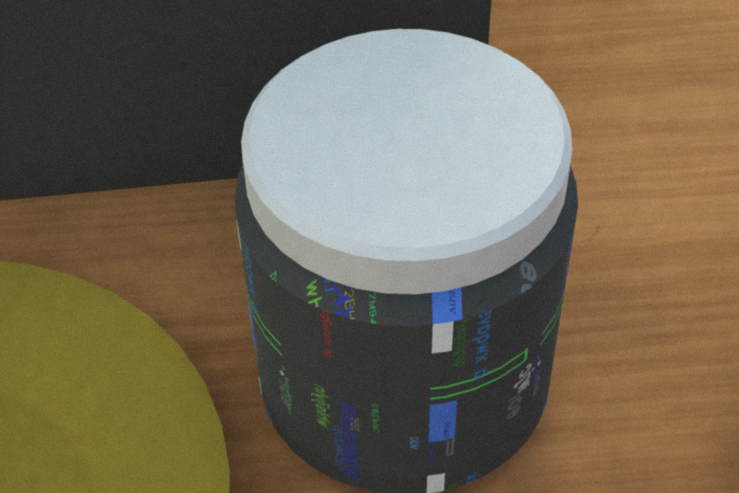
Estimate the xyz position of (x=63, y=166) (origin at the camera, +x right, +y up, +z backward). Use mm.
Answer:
(-98, 25, -401)

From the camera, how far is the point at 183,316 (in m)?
0.377

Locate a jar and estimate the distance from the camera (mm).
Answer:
[406, 255], 263 mm

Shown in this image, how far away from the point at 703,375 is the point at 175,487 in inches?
5.99

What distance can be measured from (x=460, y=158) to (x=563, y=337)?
0.107 meters

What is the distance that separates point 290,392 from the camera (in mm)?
315

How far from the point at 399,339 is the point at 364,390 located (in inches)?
0.92

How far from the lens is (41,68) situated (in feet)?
1.216

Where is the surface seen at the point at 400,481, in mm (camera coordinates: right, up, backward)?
(8, -61, -324)

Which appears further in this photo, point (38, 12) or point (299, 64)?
point (38, 12)

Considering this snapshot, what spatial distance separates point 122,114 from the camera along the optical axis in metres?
0.388

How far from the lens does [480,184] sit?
0.900ft

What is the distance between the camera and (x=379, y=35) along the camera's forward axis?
1.010ft

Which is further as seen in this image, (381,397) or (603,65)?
(603,65)

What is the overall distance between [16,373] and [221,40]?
0.113m

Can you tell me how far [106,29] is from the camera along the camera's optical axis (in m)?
0.363

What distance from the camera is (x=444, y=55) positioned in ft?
0.994

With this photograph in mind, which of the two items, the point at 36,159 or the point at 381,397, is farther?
the point at 36,159
